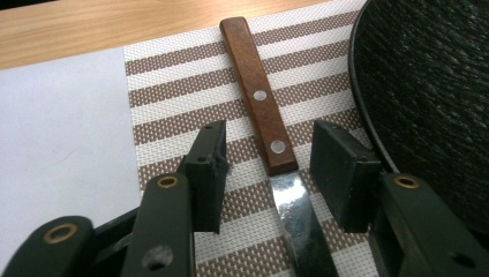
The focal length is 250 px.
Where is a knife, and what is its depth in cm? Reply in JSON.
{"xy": [262, 118], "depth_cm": 11.3}
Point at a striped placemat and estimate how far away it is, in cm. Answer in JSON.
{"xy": [173, 87], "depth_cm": 13.3}
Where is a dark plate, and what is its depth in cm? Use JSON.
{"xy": [427, 87], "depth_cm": 11.4}
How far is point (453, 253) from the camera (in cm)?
4.5
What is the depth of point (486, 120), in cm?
10.8
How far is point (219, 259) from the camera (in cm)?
9.2
